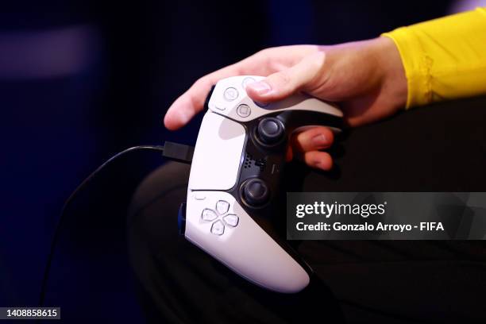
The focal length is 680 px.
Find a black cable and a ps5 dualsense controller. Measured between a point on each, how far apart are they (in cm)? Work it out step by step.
Black cable: pixel (166, 152), depth ≈ 55.3 cm
Ps5 dualsense controller: pixel (248, 182), depth ≈ 52.3 cm
Gap in the image plane ≈ 7.0 cm
Depth gap = 55.3 − 52.3 = 3.0 cm
Straight-line distance = √(gap in the image plane² + depth gap²) = √(7.0² + 3.0²) = 7.6 cm
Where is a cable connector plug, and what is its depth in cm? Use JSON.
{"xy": [178, 152], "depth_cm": 55.3}
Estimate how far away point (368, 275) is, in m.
0.517
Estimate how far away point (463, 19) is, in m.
0.594
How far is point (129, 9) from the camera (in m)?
0.752
